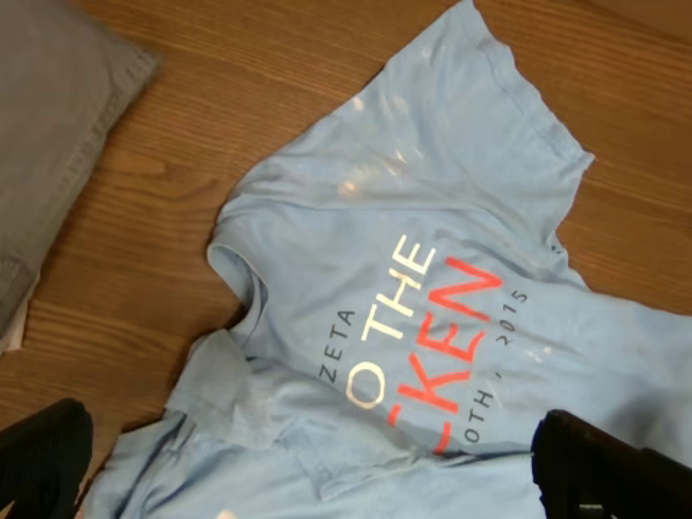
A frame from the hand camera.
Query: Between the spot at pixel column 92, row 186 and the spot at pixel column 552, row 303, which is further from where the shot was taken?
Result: The spot at pixel column 552, row 303.
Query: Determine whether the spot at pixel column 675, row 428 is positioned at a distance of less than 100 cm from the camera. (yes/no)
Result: Yes.
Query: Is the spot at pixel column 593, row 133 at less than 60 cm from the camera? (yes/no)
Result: Yes.
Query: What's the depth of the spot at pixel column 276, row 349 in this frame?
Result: 35.9 cm.
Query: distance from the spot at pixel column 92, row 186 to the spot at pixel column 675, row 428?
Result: 55.2 cm.
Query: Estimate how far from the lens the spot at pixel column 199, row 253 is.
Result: 34.6 cm.
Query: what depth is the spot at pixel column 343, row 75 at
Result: 37.5 cm.
